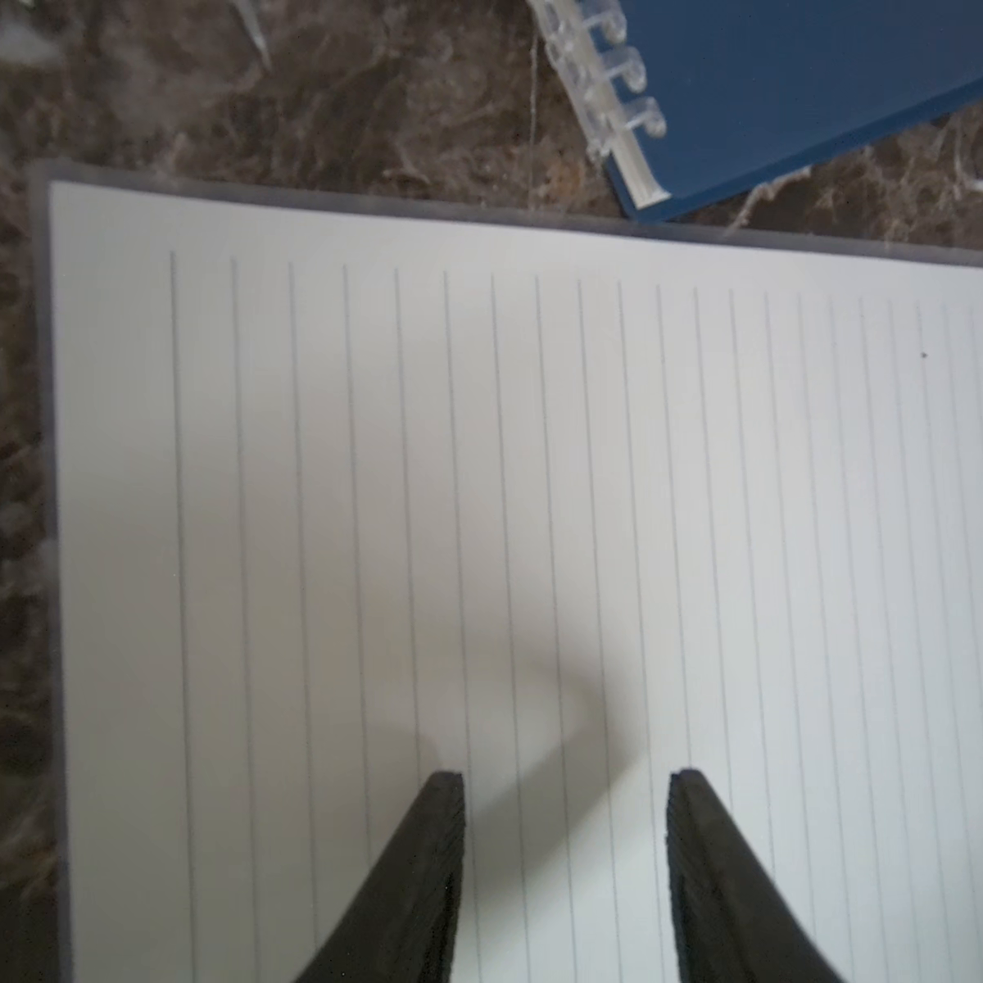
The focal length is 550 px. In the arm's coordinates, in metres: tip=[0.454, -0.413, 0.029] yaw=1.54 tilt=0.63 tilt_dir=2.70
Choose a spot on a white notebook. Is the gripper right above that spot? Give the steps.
White notebook: at (555, 514)
Where the gripper would land: (544, 771)
Error right in the image ≈ 0.002 m
Error up in the image ≈ 0.047 m
Image right, in the arm's axes = (cos(yaw), sin(yaw)) = (cos(1.54), sin(1.54)) = (0.031, 1.000)
Image up, in the arm's axes = (-sin(yaw), cos(yaw)) = (-1.000, 0.031)
Move = error right × image right + error up × image up = 0.002 × (0.031, 1.000) + 0.047 × (-1.000, 0.031) = (-0.047, 0.003) m
New position = tip + move = (0.454, -0.413) + (-0.047, 0.003) = (0.407, -0.410) m
Distance to move = √((-0.047)² + 0.003²) = 0.047 m
Lined up (within 0.02 m)? 0.047 ≥ 0.02, so no
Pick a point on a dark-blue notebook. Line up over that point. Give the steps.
Dark-blue notebook: at (719, 93)
Where the gripper would land: (544, 771)
Error right in the image ≈ 0.035 m
Error up in the image ≈ 0.132 m
Image right, in the arm's axes = (cos(yaw), sin(yaw)) = (cos(1.54), sin(1.54)) = (0.031, 1.000)
Image up, in the arm's axes = (-sin(yaw), cos(yaw)) = (-1.000, 0.031)
Move = error right × image right + error up × image up = 0.035 × (0.031, 1.000) + 0.132 × (-1.000, 0.031) = (-0.131, 0.039) m
New position = tip + move = (0.454, -0.413) + (-0.131, 0.039) = (0.323, -0.374) m
Distance to move = √((-0.131)² + 0.039²) = 0.137 m
Lined up before moving (within 0.02 m)? 0.137 ≥ 0.02, so no
